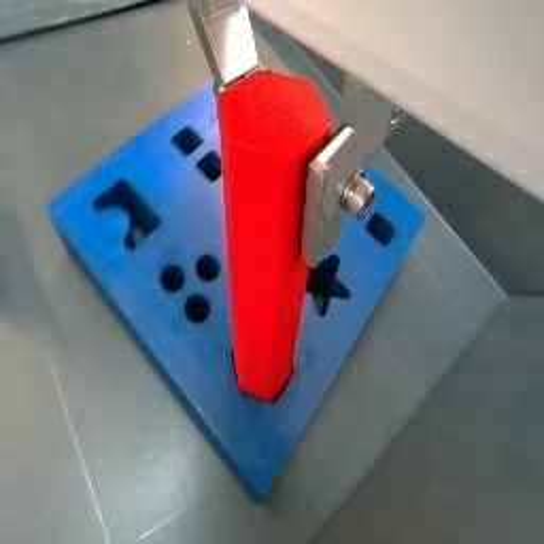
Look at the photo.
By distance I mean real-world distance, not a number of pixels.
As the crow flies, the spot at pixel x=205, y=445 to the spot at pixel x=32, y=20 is 17.3 inches.
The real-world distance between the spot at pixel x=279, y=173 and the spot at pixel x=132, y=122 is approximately 12.7 inches.
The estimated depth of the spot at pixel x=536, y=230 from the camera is 12.0 inches.
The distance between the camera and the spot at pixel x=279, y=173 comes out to 4.3 inches.
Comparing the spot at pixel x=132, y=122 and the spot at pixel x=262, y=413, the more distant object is the spot at pixel x=132, y=122.
